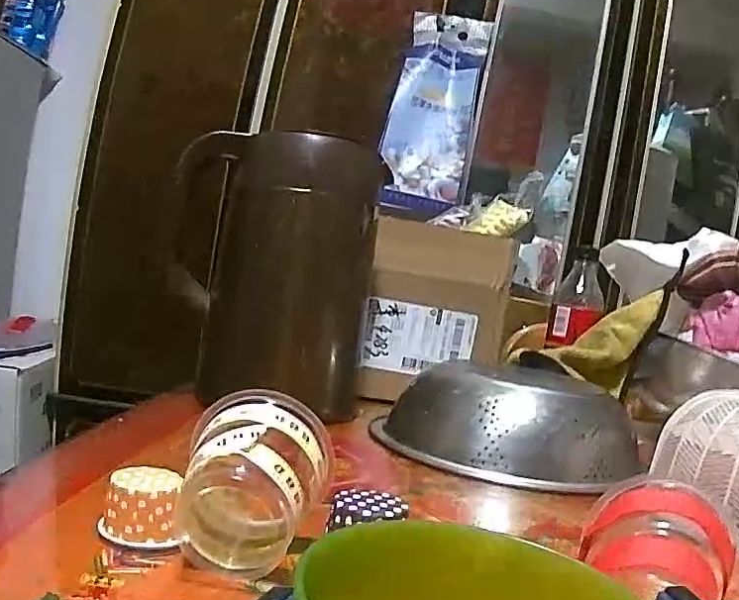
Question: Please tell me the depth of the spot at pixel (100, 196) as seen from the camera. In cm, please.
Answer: I'd estimate 129.4 cm.

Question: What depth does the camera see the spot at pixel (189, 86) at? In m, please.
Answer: 1.282 m, roughly.

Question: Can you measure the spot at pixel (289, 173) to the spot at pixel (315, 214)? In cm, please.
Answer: It comes to 4.4 cm.

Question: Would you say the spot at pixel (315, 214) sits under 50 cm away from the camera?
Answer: no

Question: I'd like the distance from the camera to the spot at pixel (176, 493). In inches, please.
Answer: Roughly 13.4 in.

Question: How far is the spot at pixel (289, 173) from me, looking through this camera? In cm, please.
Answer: Somewhere near 65.1 cm.

